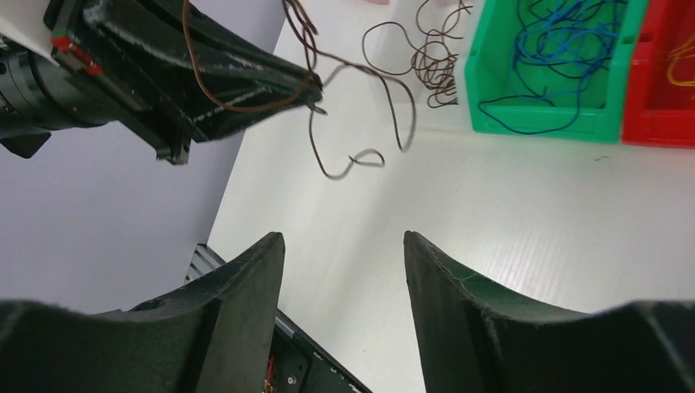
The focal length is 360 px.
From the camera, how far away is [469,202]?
0.372 meters

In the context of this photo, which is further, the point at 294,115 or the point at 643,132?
the point at 294,115

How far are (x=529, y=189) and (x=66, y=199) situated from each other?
2.245 ft

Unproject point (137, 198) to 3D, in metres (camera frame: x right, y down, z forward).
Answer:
(-0.388, 0.002, 0.655)

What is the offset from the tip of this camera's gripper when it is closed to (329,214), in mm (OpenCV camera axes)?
(-22, 8, 357)

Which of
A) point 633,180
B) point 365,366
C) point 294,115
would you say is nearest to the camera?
point 633,180

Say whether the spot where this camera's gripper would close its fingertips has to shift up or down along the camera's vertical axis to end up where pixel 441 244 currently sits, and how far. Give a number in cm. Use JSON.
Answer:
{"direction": "down", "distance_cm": 3.4}

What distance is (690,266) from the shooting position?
0.825 ft

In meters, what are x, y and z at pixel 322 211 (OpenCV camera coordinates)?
(-0.034, 0.020, 0.517)

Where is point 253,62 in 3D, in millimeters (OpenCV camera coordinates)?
(-52, -77, 200)

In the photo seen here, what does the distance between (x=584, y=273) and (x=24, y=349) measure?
34.8 centimetres

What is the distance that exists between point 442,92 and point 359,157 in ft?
0.456

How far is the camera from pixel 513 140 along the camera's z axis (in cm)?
35.4

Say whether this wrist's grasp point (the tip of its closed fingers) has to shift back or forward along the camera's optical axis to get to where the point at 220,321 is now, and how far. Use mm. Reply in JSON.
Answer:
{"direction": "back", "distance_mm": 74}

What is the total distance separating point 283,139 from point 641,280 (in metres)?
0.514

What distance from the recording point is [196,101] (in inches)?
8.20

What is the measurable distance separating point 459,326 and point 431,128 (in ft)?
1.214

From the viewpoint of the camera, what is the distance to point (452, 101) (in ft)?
1.322

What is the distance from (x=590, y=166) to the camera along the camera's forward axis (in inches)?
12.02

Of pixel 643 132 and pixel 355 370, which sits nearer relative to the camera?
pixel 643 132

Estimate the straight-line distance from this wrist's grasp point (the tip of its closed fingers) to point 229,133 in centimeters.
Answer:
12.5

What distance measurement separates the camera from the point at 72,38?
0.474 ft

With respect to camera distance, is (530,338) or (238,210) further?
(238,210)

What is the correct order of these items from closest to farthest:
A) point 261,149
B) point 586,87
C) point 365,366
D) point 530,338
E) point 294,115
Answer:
1. point 530,338
2. point 586,87
3. point 365,366
4. point 294,115
5. point 261,149

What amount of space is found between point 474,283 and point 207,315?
0.063 m

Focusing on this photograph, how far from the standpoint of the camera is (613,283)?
27.7 centimetres

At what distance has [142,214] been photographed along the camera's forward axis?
0.668 meters
